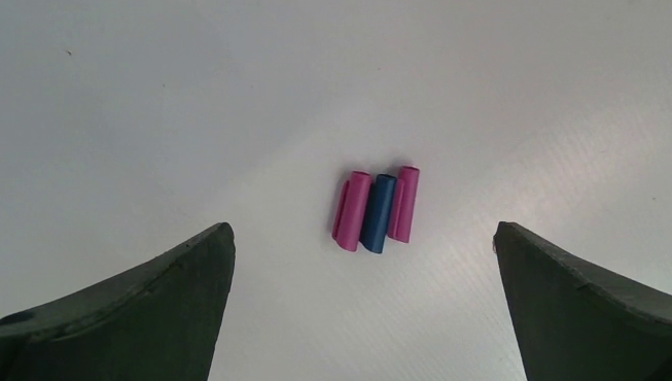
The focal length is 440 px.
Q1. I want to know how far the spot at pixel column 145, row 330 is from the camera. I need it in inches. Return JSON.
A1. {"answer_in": 3.7}

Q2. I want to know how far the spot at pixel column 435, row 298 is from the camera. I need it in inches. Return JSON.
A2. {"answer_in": 10.1}

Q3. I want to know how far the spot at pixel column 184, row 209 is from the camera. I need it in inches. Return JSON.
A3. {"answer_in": 9.3}

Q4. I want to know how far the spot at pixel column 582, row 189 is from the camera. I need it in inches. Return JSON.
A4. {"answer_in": 9.7}

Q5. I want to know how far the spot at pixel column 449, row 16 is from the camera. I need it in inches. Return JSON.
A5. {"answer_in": 8.7}

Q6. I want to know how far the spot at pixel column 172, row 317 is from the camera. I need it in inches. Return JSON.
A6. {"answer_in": 4.2}

